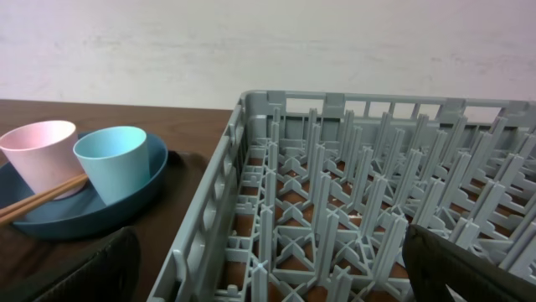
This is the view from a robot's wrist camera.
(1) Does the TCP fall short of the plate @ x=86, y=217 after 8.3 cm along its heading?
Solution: yes
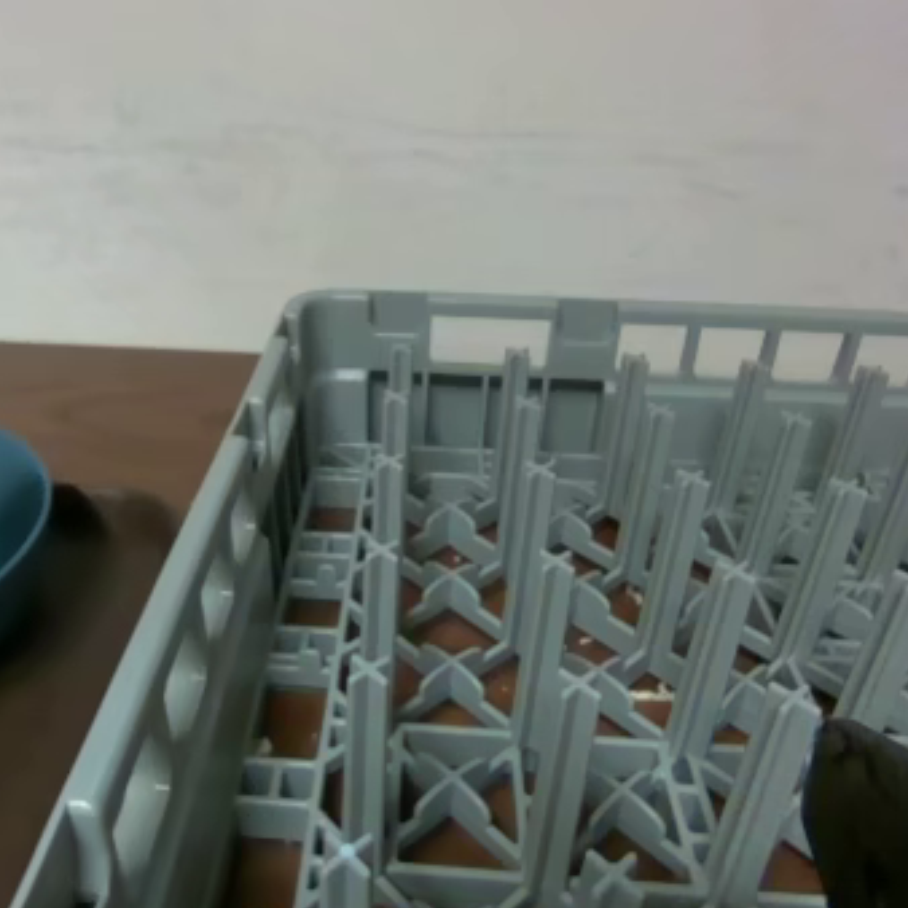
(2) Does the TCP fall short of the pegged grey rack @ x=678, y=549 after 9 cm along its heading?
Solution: yes
